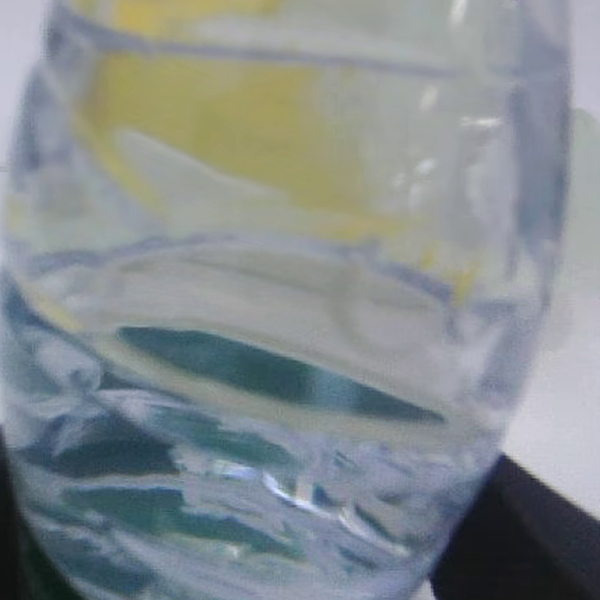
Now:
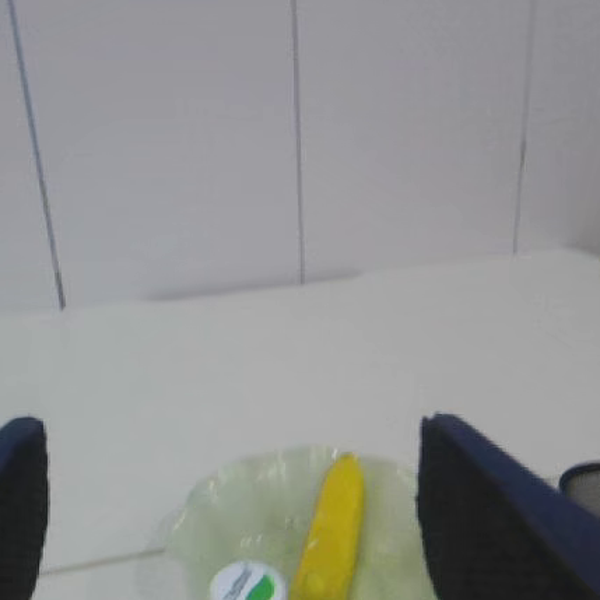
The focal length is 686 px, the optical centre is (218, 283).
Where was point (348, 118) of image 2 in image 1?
out of view
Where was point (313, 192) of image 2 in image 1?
out of view
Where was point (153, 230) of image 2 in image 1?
out of view
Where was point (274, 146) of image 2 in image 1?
out of view
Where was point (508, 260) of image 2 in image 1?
out of view
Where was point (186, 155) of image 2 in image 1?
out of view
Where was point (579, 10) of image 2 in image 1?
out of view
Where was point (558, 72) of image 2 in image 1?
out of view
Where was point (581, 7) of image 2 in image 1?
out of view
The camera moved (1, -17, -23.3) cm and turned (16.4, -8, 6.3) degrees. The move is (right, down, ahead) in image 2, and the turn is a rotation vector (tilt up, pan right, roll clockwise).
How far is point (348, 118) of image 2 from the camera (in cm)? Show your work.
In image 1: out of view, so can't triangulate
Depth ≈ 106.4 cm
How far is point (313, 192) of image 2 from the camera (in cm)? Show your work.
In image 1: out of view, so can't triangulate
Depth ≈ 109.5 cm
